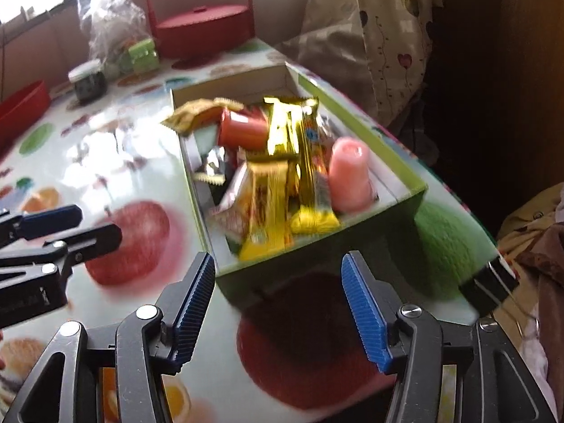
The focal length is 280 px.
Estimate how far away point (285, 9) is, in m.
0.699
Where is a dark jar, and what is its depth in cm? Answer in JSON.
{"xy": [87, 82], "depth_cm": 39.3}
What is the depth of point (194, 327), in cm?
8.0
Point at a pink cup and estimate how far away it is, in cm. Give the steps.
Position in the image: (349, 176)
Opposite edges: (327, 178), (369, 172)
Size in pixels = √((369 − 327)² + (178 − 172)²) = 42 px
Actual size ≈ 3.0 cm
Distance = focal length × actual size ÷ size in pixels = 280 × 3.0 ÷ 42 = 20.0 cm
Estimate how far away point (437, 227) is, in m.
0.181
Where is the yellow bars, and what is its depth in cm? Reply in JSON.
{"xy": [268, 203], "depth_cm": 17.5}
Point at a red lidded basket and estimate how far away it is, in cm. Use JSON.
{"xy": [205, 28], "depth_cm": 45.8}
